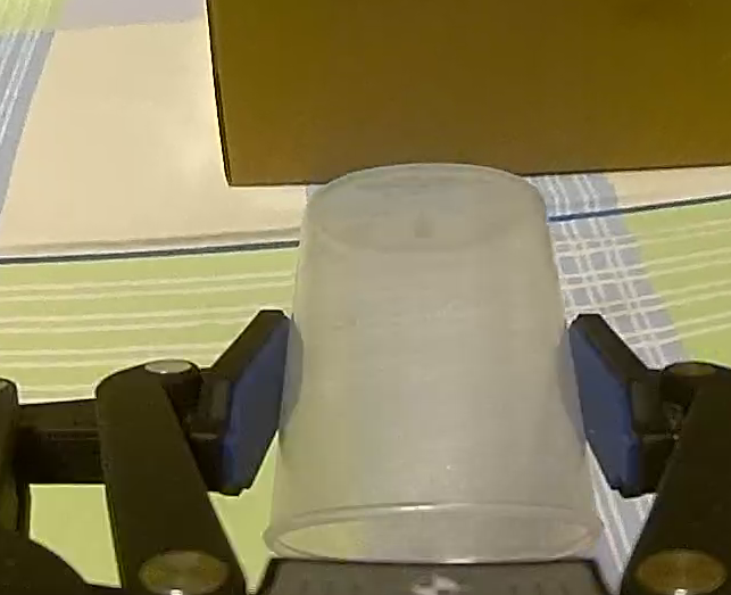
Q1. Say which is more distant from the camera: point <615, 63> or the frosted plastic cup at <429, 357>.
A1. Point <615, 63>

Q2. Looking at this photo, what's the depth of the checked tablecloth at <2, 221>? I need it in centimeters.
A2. Roughly 37.0 cm

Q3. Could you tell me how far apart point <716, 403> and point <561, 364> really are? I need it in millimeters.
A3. Roughly 39 mm

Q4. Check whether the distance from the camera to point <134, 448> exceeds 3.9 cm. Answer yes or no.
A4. Yes

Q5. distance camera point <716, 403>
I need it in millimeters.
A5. Roughly 93 mm

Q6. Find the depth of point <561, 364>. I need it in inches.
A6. Roughly 5.1 in

